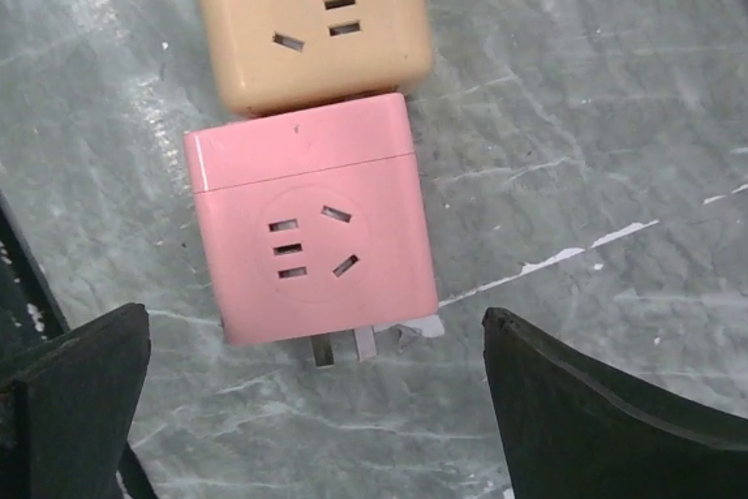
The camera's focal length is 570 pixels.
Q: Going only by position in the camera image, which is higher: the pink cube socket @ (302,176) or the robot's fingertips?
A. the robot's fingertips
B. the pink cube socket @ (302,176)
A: B
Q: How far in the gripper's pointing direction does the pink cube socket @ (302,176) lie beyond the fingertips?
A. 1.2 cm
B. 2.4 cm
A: B
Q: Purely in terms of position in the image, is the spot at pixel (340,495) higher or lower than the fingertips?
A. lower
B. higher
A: A
